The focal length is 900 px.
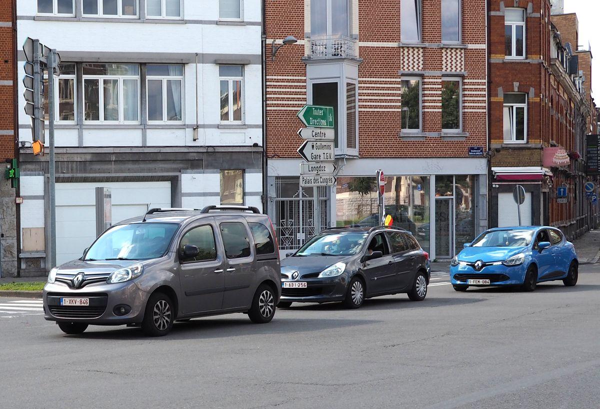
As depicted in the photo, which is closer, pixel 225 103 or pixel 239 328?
pixel 239 328

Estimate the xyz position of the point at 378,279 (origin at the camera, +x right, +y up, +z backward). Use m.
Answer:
(1.49, -1.43, -17.11)

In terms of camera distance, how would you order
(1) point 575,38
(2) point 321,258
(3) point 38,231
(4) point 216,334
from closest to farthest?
(4) point 216,334 < (2) point 321,258 < (3) point 38,231 < (1) point 575,38

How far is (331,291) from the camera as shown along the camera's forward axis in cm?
1605

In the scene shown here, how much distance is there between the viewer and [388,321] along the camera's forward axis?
13.9m

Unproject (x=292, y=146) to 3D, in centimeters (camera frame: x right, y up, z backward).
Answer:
(-26, 195, -3055)

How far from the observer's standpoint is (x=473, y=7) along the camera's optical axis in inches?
1287

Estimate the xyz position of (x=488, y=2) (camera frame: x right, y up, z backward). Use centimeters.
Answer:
(699, 746, -3325)

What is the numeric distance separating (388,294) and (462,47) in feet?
56.3

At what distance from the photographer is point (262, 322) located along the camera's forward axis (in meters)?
14.0

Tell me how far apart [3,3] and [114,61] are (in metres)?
3.66

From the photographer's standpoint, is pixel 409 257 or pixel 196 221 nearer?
pixel 196 221

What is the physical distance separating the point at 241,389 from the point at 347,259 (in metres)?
8.74

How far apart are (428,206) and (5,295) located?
16062mm

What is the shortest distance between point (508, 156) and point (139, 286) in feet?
78.1

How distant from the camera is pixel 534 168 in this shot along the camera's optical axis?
110ft

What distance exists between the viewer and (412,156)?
104ft

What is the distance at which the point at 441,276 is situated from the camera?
2697cm

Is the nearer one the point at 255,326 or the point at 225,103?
the point at 255,326

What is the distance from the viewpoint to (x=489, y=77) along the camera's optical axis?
33.2 m

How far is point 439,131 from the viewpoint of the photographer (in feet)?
105

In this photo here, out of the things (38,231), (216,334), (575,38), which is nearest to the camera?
(216,334)

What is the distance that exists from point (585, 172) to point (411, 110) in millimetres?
33256
